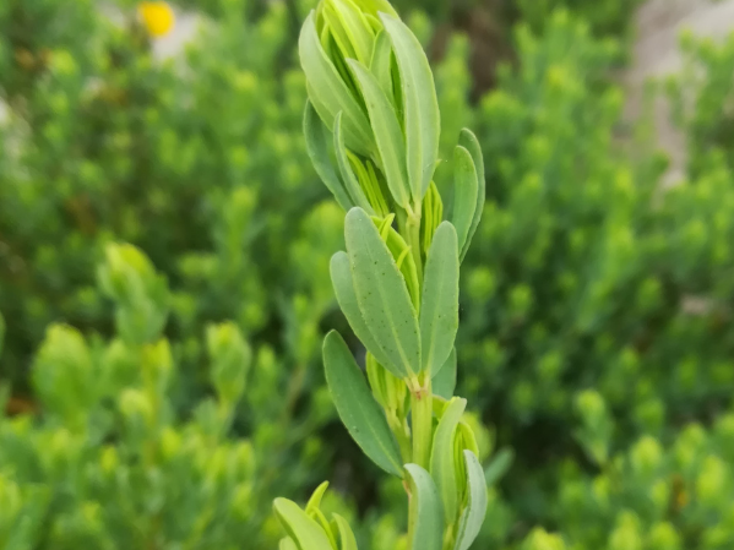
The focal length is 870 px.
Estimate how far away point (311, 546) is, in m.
0.10
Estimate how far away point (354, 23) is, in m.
0.09
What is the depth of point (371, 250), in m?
0.08
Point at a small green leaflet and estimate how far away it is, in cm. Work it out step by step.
Location: (417, 105)
Edge pixels: (402, 22), (422, 201)
Size in pixels = √((422 - 402)² + (201 - 22)²) = 180 px
Real size ≈ 1.8 cm
Depth = focal length × real size / size in pixels = 870 × 1.8 / 180 = 8.7 cm
